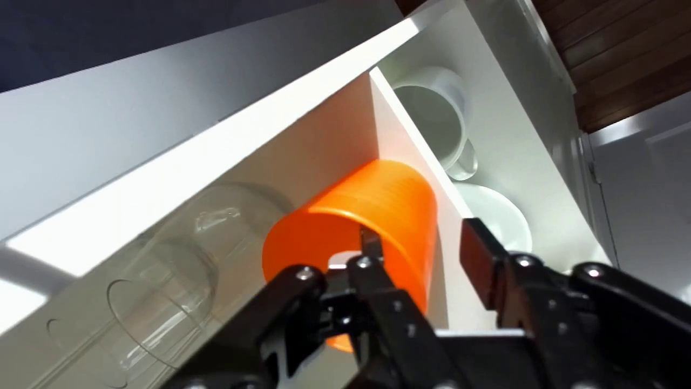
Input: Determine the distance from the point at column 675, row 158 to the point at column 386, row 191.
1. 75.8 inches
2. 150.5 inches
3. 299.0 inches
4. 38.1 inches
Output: 4
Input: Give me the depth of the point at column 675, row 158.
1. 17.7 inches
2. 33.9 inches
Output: 2
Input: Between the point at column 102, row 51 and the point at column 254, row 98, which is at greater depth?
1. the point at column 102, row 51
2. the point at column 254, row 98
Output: 1
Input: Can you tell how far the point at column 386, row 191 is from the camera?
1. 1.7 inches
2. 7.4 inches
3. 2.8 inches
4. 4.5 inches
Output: 2
